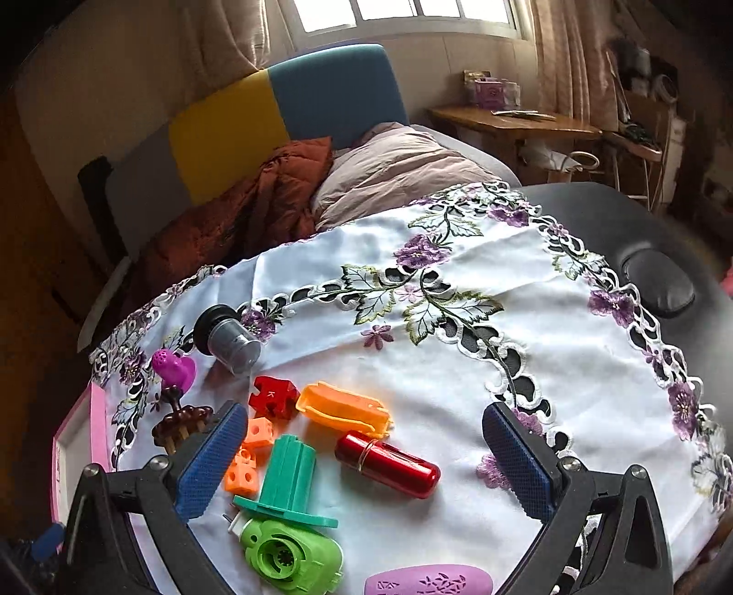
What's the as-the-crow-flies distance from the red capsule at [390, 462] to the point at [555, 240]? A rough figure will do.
0.32 m
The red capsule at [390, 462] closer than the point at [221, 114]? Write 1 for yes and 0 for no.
1
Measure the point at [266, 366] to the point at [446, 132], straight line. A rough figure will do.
1.05 m
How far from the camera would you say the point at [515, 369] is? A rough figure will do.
0.20 m
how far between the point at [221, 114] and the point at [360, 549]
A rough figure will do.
1.02 m
